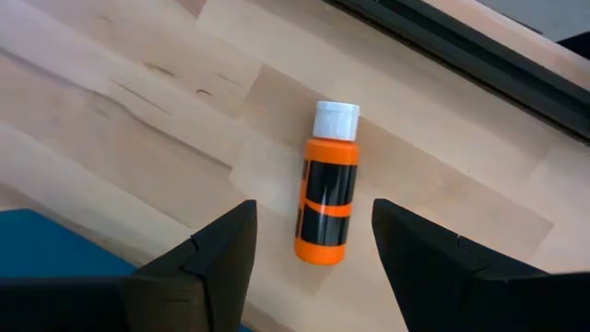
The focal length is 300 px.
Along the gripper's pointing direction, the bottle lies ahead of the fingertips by 67 millimeters.
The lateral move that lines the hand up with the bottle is 11 millimeters to the right.
